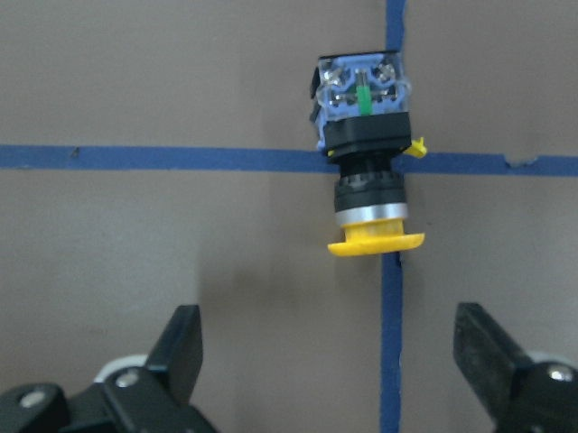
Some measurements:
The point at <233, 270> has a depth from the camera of 0.18m.
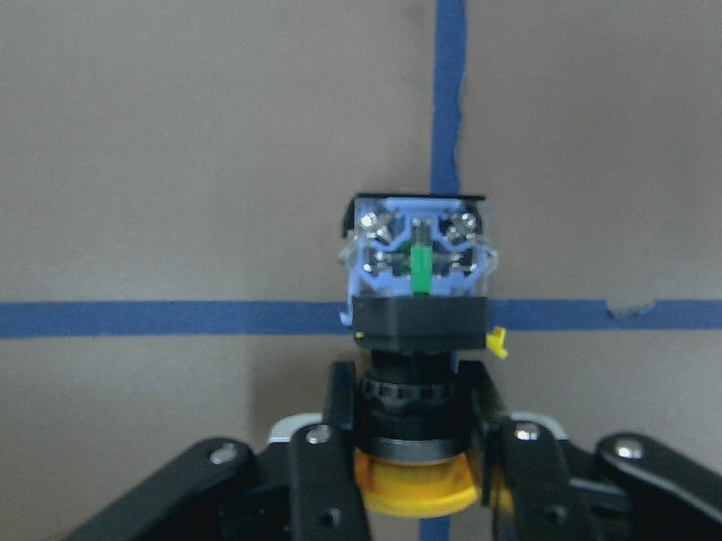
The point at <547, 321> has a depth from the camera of 0.16m.
